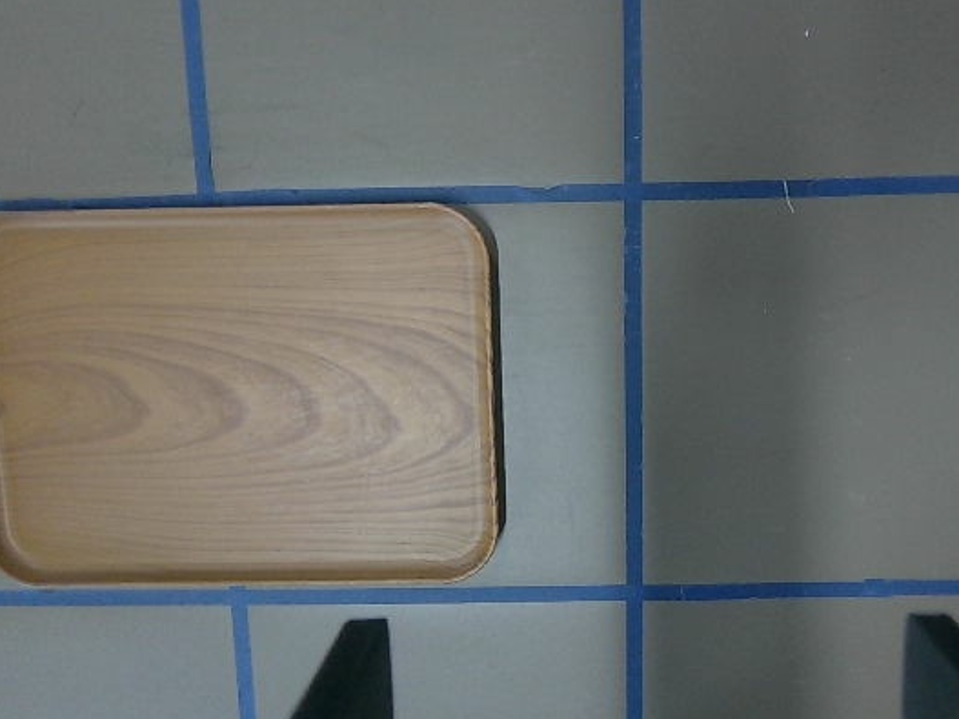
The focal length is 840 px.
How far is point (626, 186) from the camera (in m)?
0.477
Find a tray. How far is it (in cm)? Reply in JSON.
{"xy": [241, 395], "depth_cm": 49.7}
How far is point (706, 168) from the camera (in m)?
0.475
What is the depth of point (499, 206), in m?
0.480
